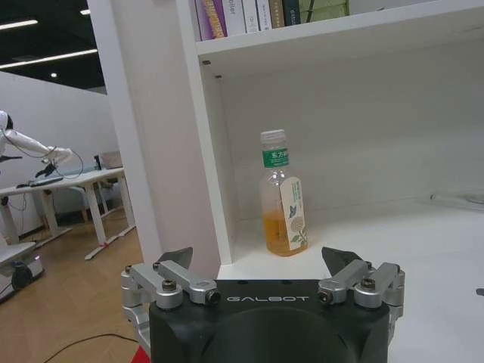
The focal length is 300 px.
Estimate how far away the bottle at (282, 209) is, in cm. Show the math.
Physical span ≈ 20.1 cm
Endpoints: (272, 131), (288, 255)
Apparent span = √((288 − 272)² + (255 − 131)²) = 125 px
Depth = focal length × physical span ÷ apparent span = 300 × 20.1 ÷ 125 = 48.2 cm
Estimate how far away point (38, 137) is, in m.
4.10
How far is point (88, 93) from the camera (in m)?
5.39
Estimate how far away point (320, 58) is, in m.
0.58
